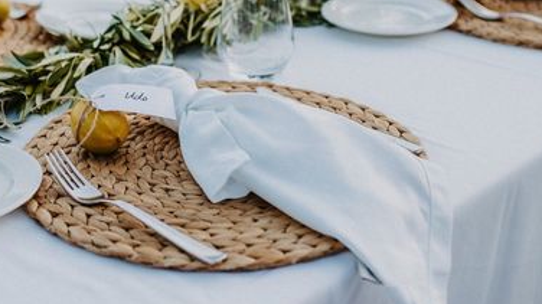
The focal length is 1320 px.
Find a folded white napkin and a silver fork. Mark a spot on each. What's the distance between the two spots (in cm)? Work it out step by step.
Folded white napkin: at (317, 177), depth ≈ 117.9 cm
Silver fork: at (98, 198), depth ≈ 119.8 cm
Difference in the image plane ≈ 19.8 cm
Depth difference = 119.8 - 117.9 = 1.9 cm
Straight-line distance = √(difference in the image plane² + depth difference²) = √(19.8² + 1.9²) = 19.9 cm
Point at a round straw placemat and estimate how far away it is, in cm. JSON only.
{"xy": [182, 198], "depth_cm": 120.7}
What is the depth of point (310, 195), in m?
1.17
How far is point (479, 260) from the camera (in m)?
1.25
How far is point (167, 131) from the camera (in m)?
1.35
